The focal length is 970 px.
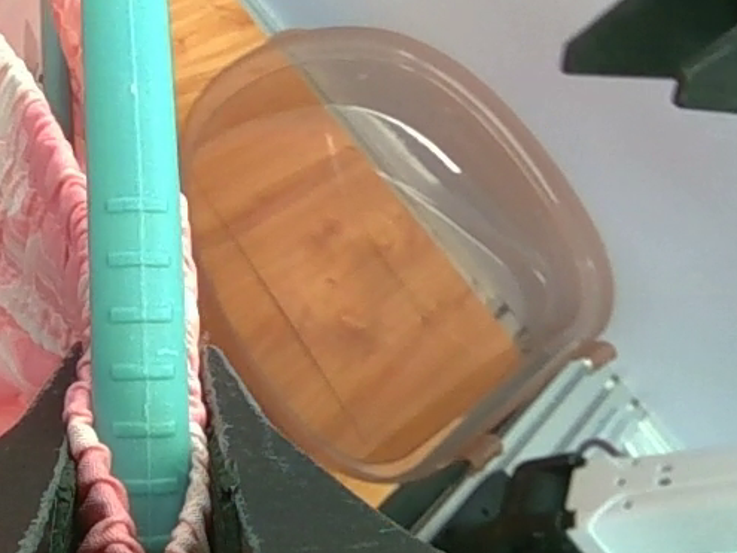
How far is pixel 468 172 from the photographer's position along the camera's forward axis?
962mm

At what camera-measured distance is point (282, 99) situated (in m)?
0.876

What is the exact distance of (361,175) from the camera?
95.1 centimetres

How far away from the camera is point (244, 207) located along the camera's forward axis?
33.33 inches

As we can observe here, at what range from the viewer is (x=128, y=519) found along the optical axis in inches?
3.79

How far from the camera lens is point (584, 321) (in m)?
0.898

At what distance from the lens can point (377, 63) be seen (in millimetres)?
894

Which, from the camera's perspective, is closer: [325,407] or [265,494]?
[265,494]

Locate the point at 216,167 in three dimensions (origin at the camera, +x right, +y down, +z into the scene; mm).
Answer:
(-135, -95, 842)

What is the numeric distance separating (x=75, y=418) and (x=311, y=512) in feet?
0.114

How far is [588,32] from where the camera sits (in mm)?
399

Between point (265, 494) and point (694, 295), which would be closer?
point (265, 494)

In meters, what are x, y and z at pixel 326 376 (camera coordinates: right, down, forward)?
(-0.038, 0.082, 0.815)

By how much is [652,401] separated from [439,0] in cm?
42.9

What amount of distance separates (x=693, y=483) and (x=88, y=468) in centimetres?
58.2

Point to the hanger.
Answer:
(122, 148)

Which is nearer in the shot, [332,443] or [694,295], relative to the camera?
[332,443]
